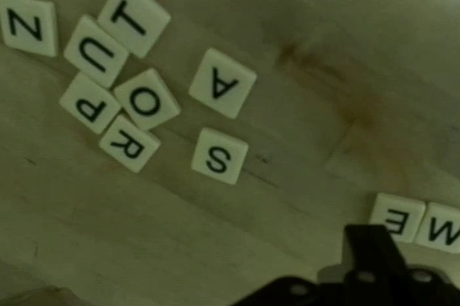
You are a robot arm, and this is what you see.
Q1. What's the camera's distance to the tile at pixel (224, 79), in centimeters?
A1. Maybe 16.6 centimeters.

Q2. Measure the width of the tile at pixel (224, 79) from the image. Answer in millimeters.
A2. About 19 millimeters, judging by the image.

